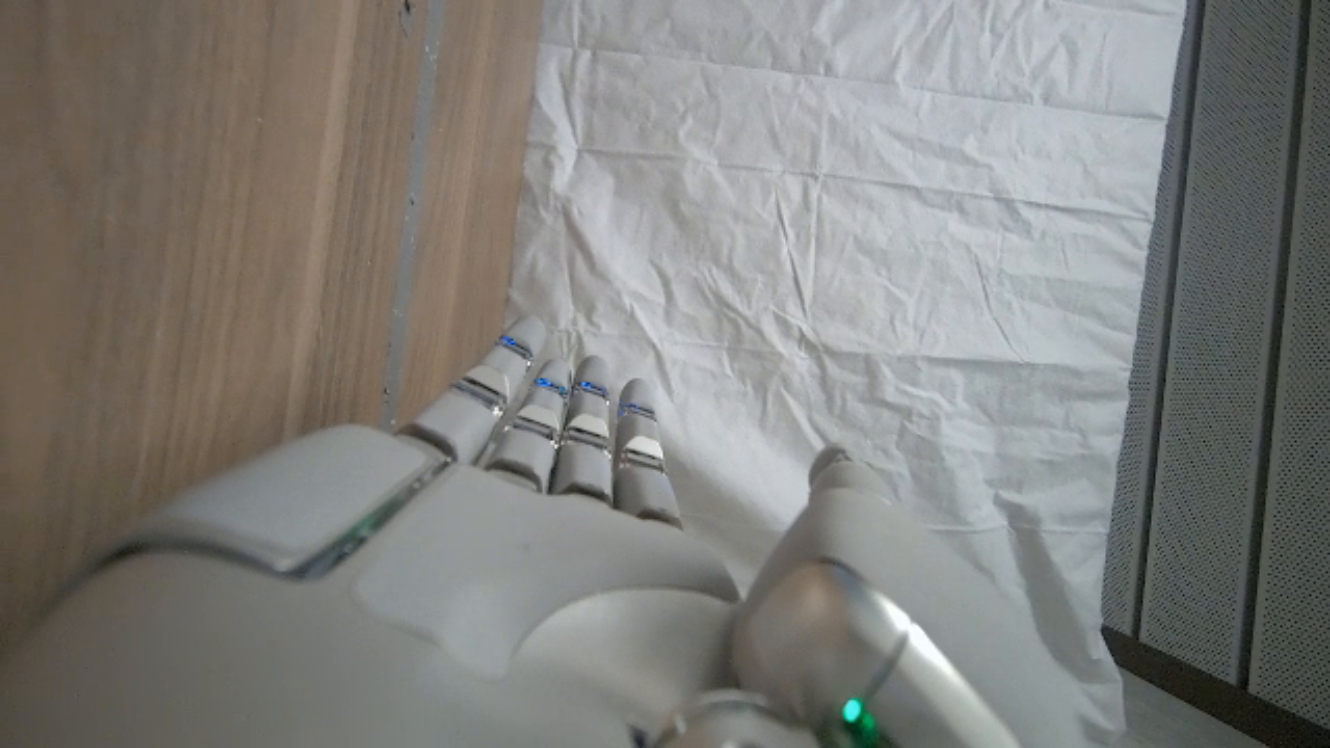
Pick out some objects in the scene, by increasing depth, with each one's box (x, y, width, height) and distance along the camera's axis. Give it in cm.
1. brown wooden panel: [397, 0, 143, 420], 38.0 cm
2. white cloth sheet: [509, 0, 676, 744], 58.3 cm
3. gray perforated metal panel: [1101, 0, 100, 636], 123.7 cm

